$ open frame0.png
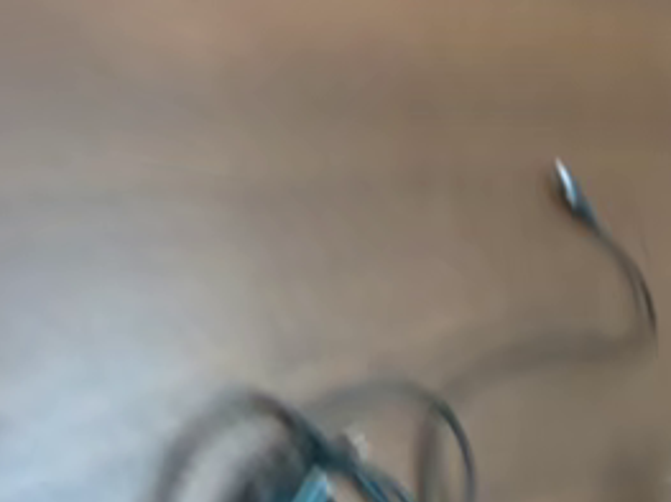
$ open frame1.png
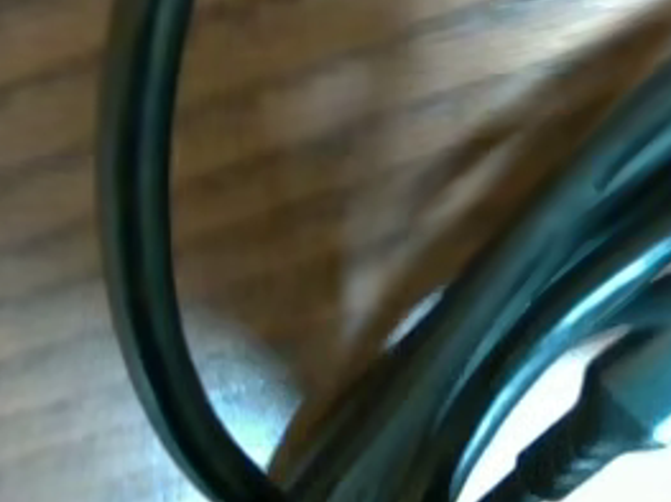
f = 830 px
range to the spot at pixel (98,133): 8.0 cm
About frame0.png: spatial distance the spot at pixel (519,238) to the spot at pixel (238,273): 19.5 cm
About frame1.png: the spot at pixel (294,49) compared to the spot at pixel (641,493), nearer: The spot at pixel (294,49)
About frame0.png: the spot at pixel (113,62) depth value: 45.7 cm
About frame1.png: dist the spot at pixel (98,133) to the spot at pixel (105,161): 0.3 cm
